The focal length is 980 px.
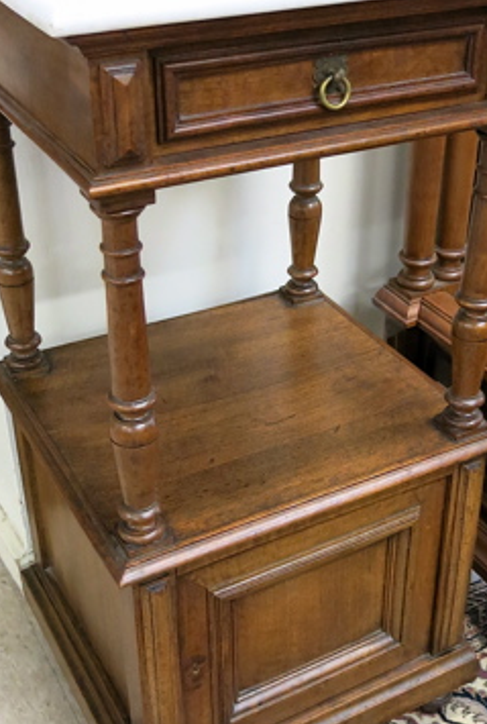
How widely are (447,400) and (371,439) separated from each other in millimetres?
105

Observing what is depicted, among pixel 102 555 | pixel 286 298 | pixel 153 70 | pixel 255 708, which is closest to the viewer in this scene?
pixel 153 70

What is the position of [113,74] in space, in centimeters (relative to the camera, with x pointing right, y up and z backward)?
(-10, 23, -77)

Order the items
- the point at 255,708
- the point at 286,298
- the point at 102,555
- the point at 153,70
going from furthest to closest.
the point at 286,298 > the point at 255,708 > the point at 102,555 > the point at 153,70

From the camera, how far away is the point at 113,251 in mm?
861

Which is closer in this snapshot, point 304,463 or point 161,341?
point 304,463

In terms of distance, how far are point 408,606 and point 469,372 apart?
34 centimetres

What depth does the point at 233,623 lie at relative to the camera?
116cm

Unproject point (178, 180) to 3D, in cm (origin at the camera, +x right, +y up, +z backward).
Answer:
(-6, 16, -84)

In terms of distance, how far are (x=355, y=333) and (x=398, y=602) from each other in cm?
37

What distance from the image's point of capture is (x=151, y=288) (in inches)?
56.5

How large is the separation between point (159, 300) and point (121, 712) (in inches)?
22.3

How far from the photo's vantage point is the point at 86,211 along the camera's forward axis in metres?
1.32

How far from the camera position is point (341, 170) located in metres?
1.49

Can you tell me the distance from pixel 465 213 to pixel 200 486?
69 centimetres

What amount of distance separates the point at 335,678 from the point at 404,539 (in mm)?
209

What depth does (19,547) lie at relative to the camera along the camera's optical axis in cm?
156

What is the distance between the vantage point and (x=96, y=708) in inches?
51.1

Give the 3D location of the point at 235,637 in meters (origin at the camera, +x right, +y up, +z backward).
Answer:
(-0.01, -0.32, -1.17)

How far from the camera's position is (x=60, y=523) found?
1.32 meters

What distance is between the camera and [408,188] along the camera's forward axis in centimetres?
151

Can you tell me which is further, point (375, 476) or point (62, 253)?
point (62, 253)

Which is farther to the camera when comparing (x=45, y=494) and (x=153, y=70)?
(x=45, y=494)
